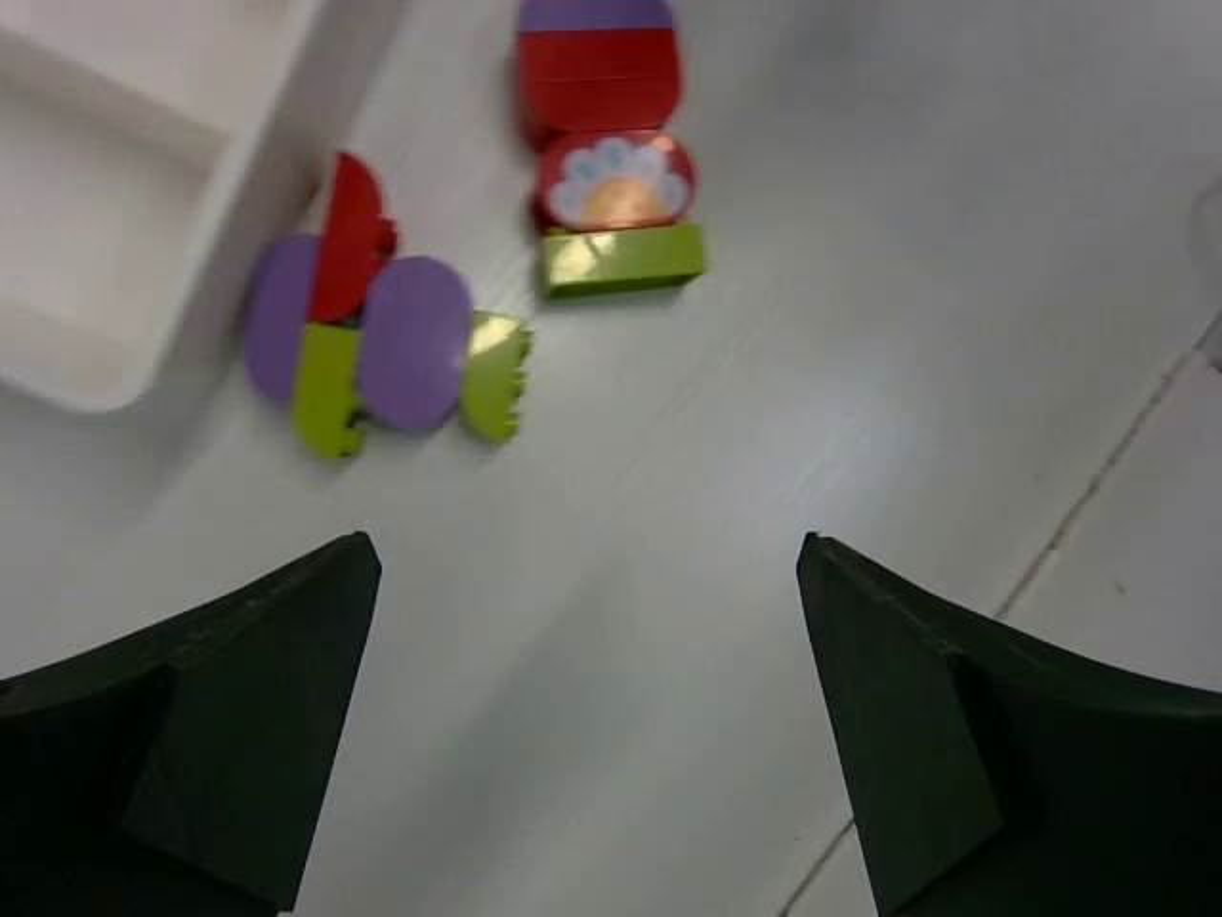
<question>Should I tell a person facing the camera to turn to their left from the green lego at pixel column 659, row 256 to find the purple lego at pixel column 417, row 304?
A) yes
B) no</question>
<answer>B) no</answer>
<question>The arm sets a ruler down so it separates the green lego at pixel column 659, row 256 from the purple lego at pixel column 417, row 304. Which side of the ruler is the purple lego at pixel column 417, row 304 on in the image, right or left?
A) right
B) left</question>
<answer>B) left</answer>
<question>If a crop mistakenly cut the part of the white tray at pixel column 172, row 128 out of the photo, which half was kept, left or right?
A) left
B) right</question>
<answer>B) right</answer>
